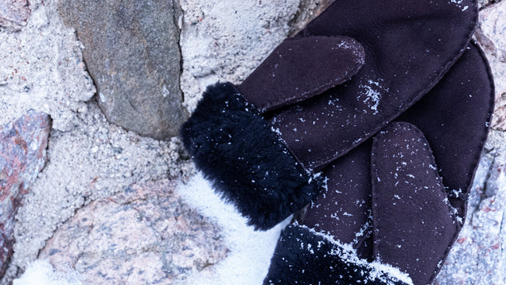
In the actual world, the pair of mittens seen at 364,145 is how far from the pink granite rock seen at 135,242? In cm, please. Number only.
21.8

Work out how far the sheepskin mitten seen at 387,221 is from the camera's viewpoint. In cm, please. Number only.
57.7

